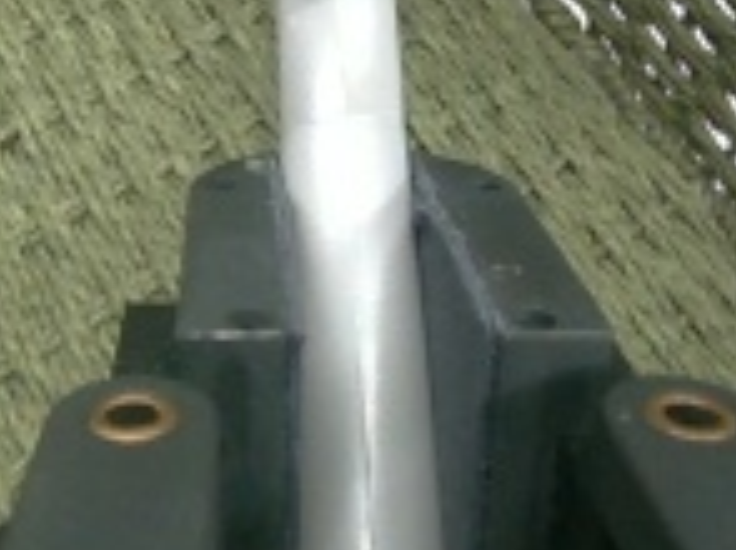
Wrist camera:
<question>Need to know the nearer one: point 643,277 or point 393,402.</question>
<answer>point 393,402</answer>
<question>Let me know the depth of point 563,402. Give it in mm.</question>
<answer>approx. 82 millimeters</answer>
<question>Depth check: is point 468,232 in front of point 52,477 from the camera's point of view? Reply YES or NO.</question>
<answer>NO</answer>
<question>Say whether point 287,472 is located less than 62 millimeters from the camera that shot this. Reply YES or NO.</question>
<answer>NO</answer>
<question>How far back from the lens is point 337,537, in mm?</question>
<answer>approx. 90 millimeters</answer>
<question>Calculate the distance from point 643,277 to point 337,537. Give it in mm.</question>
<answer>approx. 190 millimeters</answer>
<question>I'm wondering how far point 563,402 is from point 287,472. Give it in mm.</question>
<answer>approx. 21 millimeters</answer>
